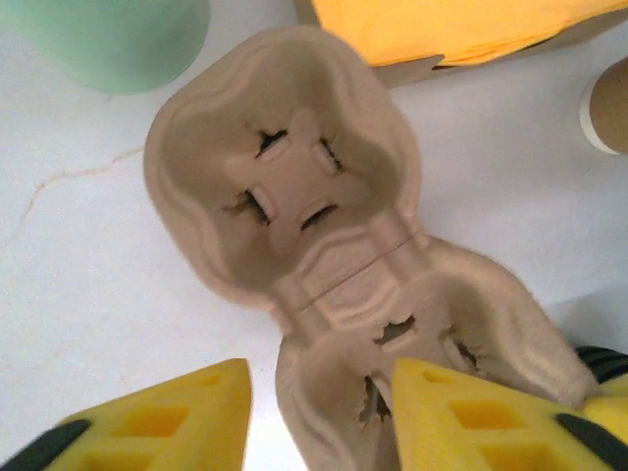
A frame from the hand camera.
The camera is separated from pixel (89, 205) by 23.5 centimeters.
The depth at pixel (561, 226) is 27.6 centimeters.
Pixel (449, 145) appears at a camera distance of 26.2 centimeters.
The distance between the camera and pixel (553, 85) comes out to 26.9 centimeters.
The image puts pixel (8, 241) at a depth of 23.0 centimeters.
